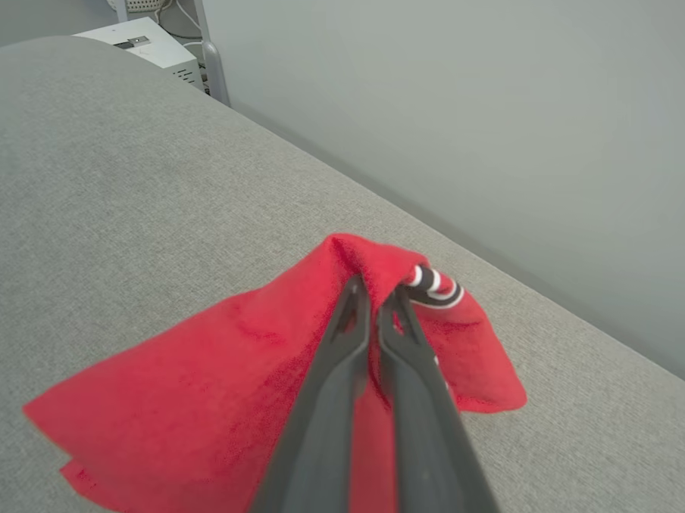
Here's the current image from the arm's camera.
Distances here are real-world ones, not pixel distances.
Operator: How far apart, point to point, are the spot at pixel (151, 161) and the spot at pixel (505, 62)? Roughly is fine.
Robot: 345mm.
Operator: How far apart, point to point, are the spot at pixel (51, 482) and the spot at pixel (199, 260)? Roughly is fine.
Robot: 144mm.
Operator: How far apart, point to point, are the spot at pixel (502, 100) and the spot at pixel (1, 129)? Roughly is fine.
Robot: 481mm.
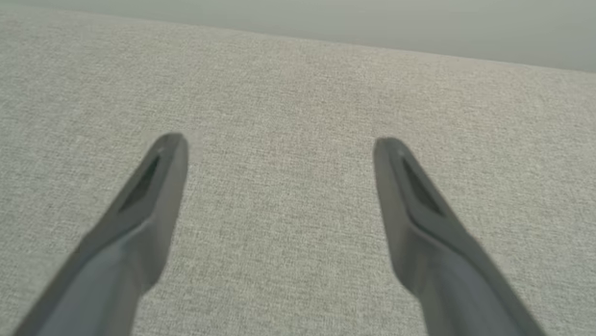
Operator: How far apart, point to point, are the spot at pixel (336, 271) and the spot at pixel (303, 87)? Roughly is fine.
Robot: 167mm.
Operator: How far apart, point to point, are the spot at pixel (328, 161) and the spot at pixel (25, 29)? Roughly is fine.
Robot: 317mm.
Operator: How far apart, point to point, are the spot at pixel (556, 227) and the spot at pixel (67, 218)? Roughly is fine.
Robot: 280mm.
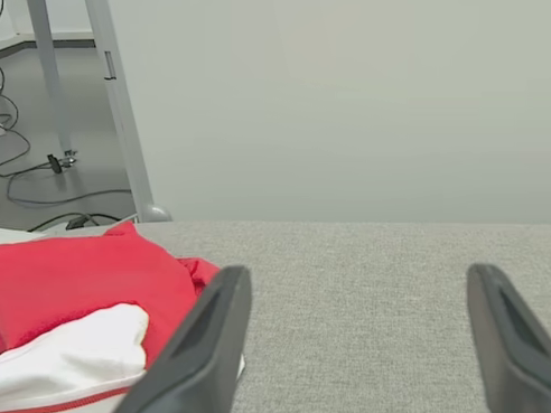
Operator: How far apart, point to point, are the spot at pixel (295, 152) and the spot at pixel (542, 20)? Roughly is fine.
Robot: 317mm.
Operator: How far apart, point to point, are the spot at pixel (156, 16) and the spot at pixel (379, 277)? Roughly is fine.
Robot: 443mm.
Operator: How far apart, point to point, are the spot at pixel (506, 189) and the spot at pixel (319, 33)? Roughly is fine.
Robot: 291mm.
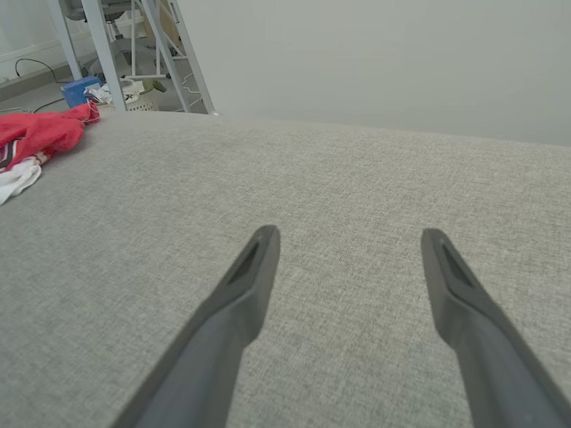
Operator: How far apart, point to point, are the spot at pixel (25, 162) and the spot at pixel (556, 49)? Roughly is fine.
Robot: 544mm.
Operator: How far apart, point to point, are the spot at pixel (38, 347) and the spot at pixel (155, 106)? Roughly is fine.
Robot: 1490mm.
Operator: How far apart, point to point, are the spot at pixel (122, 269) and the spot at pixel (94, 208)? Roughly is fine.
Robot: 87mm.
